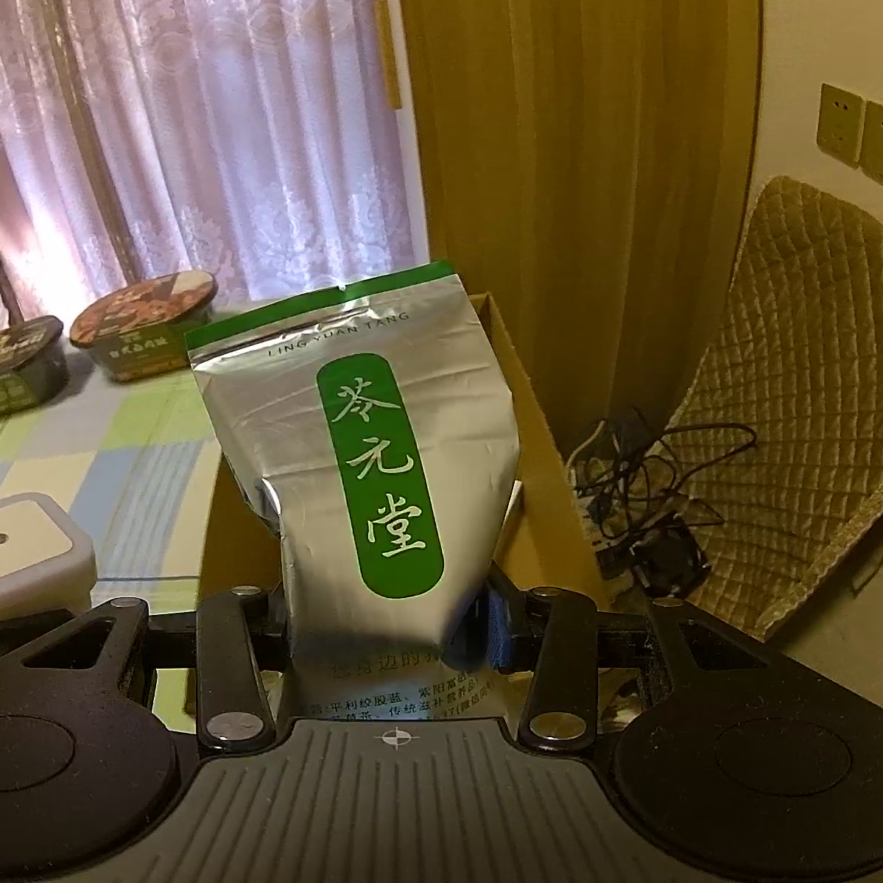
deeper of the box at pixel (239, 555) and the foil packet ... The box
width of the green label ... 1.7 centimetres
